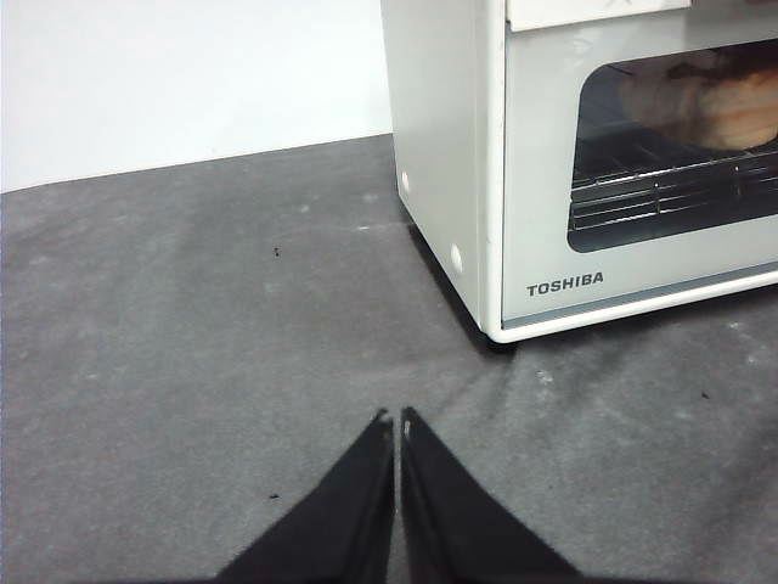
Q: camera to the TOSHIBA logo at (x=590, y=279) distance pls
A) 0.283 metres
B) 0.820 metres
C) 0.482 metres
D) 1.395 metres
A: A
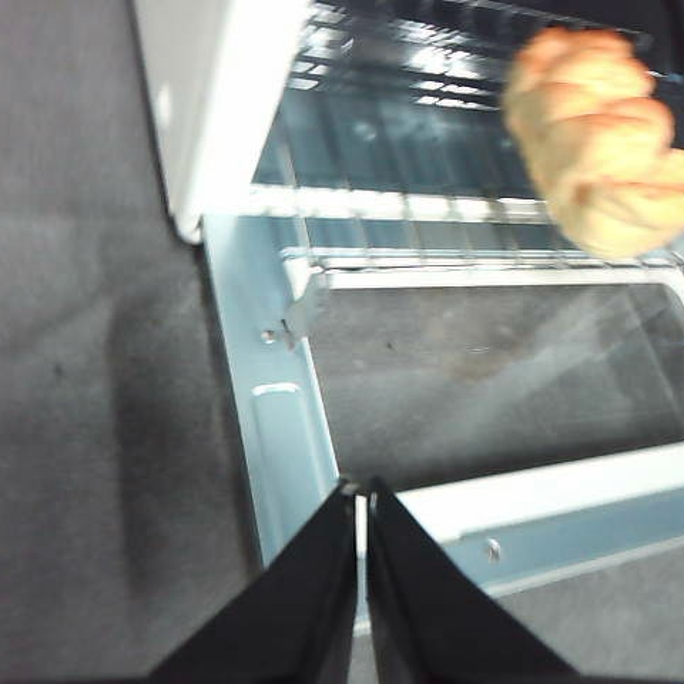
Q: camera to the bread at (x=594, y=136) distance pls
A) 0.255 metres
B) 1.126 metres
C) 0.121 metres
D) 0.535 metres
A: A
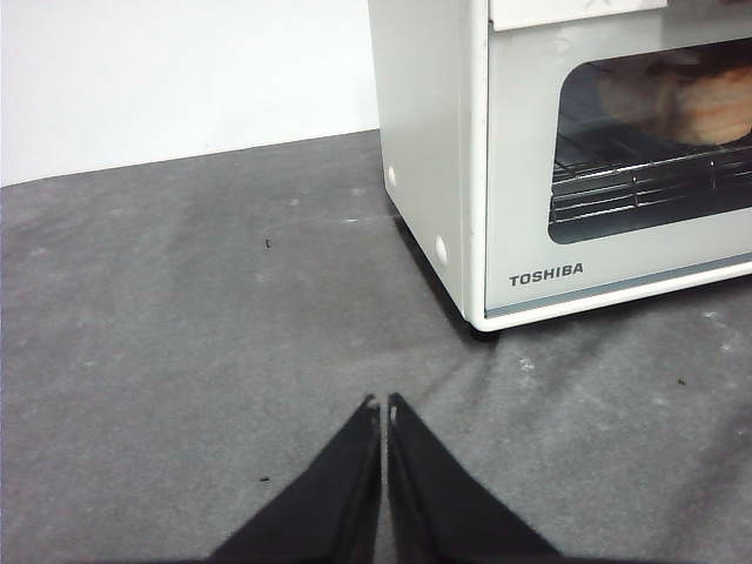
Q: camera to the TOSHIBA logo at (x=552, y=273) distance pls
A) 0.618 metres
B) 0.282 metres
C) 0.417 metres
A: B
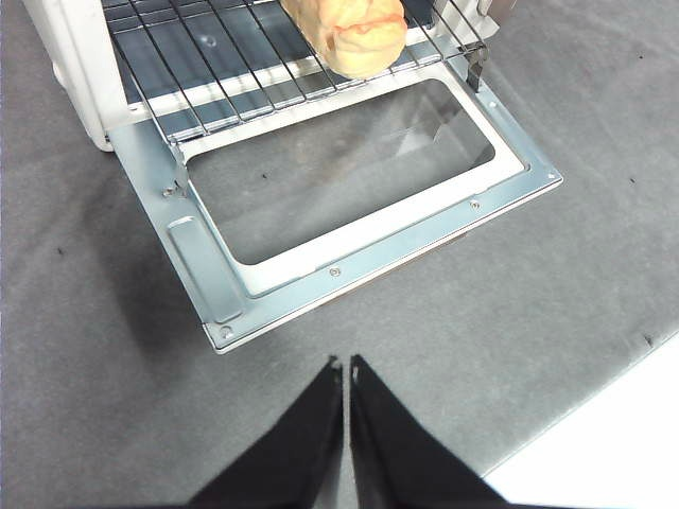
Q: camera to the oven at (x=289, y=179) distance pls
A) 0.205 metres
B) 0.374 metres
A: B
